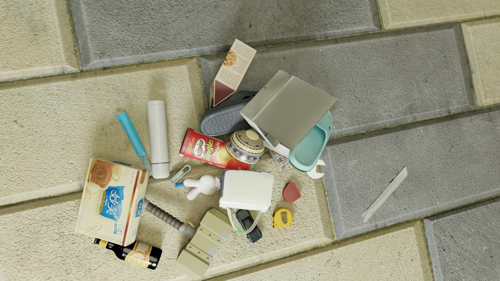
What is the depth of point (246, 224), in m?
1.07
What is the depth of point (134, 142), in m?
1.03
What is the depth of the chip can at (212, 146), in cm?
105.7
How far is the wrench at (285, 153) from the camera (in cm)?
109.9
